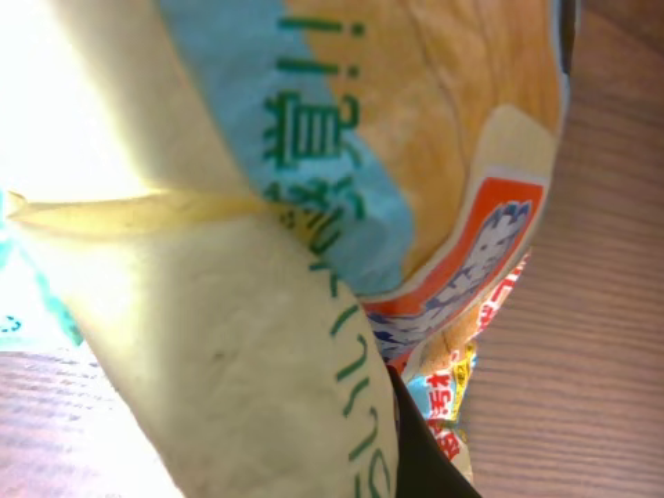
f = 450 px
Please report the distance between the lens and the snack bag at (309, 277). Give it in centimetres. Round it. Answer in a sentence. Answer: Seen from the camera, the snack bag at (309, 277) lies at a depth of 6 centimetres.
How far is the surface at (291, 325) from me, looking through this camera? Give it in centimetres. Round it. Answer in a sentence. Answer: From the look of it, the surface at (291, 325) is 6 centimetres from the camera.
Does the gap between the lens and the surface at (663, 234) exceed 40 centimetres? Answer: Nope
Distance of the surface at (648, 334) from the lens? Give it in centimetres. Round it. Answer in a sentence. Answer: The surface at (648, 334) is at a depth of 16 centimetres.
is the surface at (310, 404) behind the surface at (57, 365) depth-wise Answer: Nope
